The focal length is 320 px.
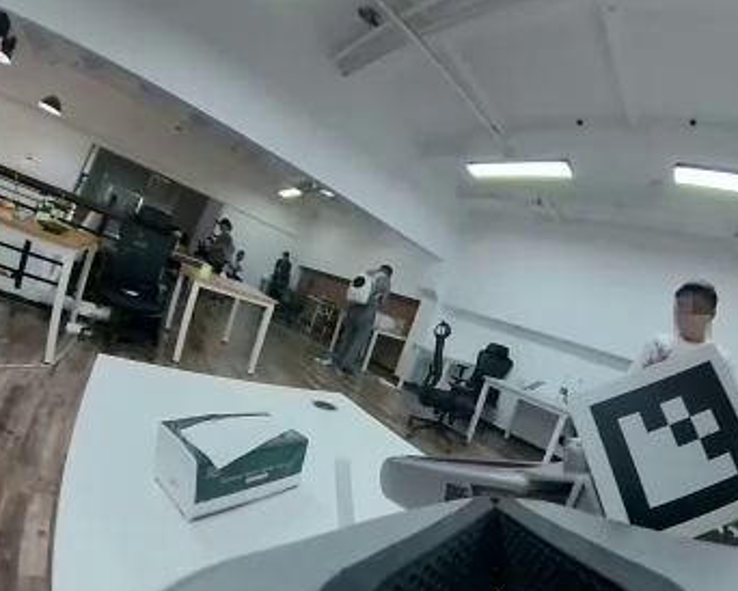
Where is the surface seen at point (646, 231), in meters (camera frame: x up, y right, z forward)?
(0.884, 3.125, 2.886)

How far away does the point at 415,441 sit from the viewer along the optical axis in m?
2.85

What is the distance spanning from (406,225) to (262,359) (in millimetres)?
2593

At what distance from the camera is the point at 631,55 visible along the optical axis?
1668 mm

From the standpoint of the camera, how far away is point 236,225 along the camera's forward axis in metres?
6.06

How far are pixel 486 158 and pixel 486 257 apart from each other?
4.755 ft

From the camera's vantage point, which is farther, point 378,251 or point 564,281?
point 378,251

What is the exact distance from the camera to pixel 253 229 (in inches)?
246.20

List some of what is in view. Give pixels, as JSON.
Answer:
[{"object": "toothbrush", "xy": [342, 492]}]

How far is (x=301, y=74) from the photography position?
351.6 cm

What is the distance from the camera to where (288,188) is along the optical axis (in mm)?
6365

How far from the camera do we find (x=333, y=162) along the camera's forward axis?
13.114 feet

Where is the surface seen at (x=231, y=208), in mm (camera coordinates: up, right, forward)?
(1526, -2434, 5971)

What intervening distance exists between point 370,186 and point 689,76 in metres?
3.61

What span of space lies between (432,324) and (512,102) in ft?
10.67

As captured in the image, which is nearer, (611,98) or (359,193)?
(611,98)

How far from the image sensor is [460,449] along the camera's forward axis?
283.8cm

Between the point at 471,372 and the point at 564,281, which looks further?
the point at 471,372
